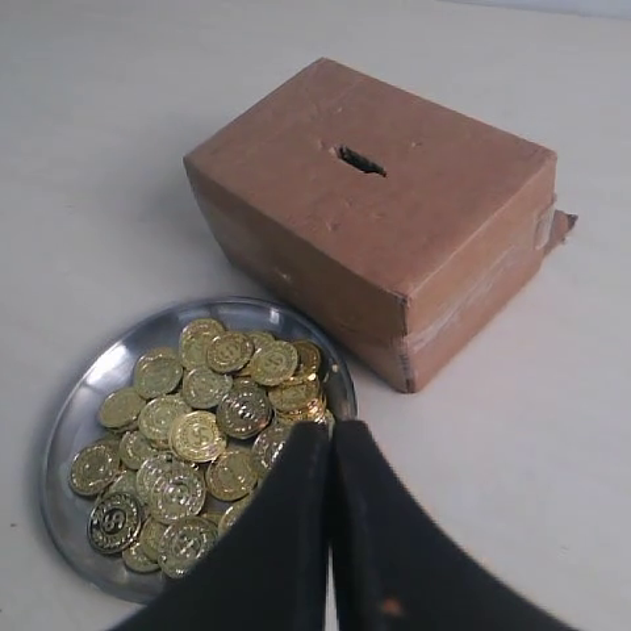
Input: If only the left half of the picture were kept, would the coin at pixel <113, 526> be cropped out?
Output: No.
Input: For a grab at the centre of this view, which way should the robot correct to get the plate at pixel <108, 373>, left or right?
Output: Left.
